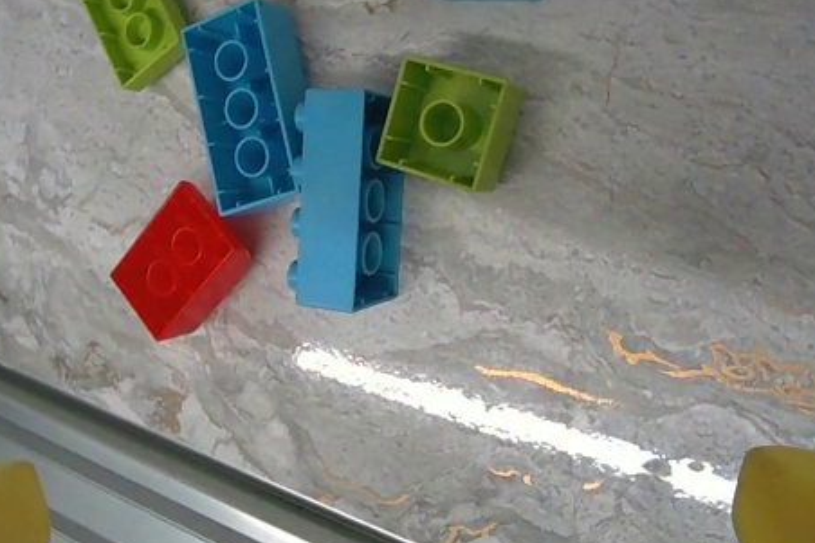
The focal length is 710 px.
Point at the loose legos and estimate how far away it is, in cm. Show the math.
Pixel: (345, 204)
Endpoints: (344, 311), (351, 89)
Size in pixels = sqrt((351 - 344)^2 + (311 - 89)^2) = 222 px
Real size: about 6.3 cm
Distance from the camera = focal length * real size / size in pixels = 710 * 6.3 / 222 = 20.1 cm
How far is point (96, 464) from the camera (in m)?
0.293
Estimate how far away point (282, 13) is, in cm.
22.9
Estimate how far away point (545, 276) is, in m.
0.207
